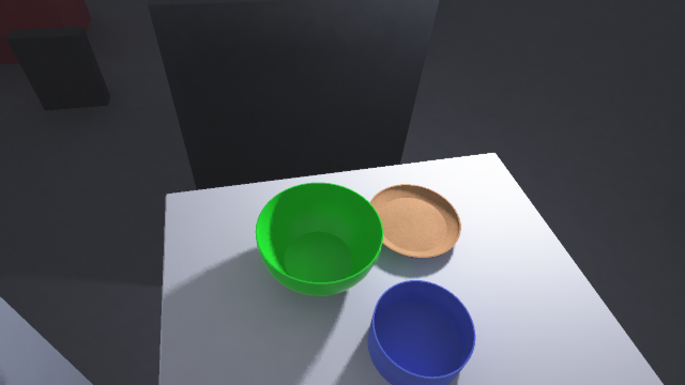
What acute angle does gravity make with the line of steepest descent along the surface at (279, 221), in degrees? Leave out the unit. 28
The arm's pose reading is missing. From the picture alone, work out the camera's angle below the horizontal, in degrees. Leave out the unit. 47
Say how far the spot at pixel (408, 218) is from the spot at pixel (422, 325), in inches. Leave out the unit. 7
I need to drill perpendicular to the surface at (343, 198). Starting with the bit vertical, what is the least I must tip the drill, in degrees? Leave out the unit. 82
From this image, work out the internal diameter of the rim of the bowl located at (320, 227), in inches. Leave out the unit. 6
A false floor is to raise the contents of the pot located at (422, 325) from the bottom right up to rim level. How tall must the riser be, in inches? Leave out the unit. 2
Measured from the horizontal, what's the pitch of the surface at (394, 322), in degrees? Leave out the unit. 0
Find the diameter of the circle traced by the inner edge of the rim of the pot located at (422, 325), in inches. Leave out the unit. 4
